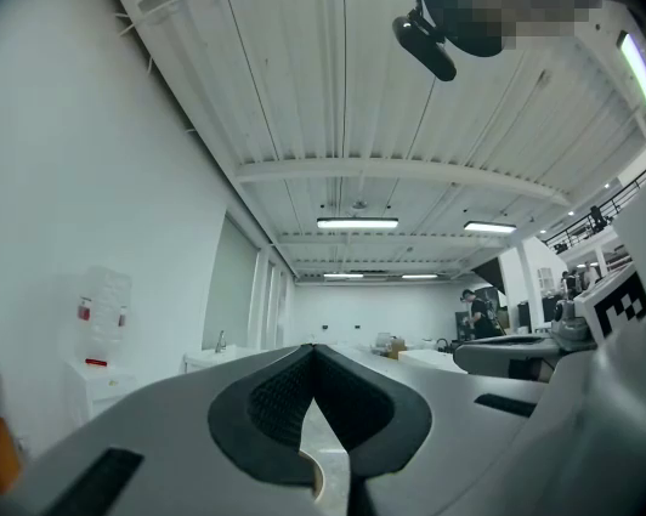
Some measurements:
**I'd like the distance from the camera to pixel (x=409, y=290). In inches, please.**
210.3in

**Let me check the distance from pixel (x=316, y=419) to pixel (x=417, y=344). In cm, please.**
434.6cm

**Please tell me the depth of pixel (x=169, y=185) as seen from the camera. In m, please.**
1.115m

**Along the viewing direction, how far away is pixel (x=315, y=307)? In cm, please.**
528.3cm

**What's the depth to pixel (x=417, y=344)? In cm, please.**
490.6cm

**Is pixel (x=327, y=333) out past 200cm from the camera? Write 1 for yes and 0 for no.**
1

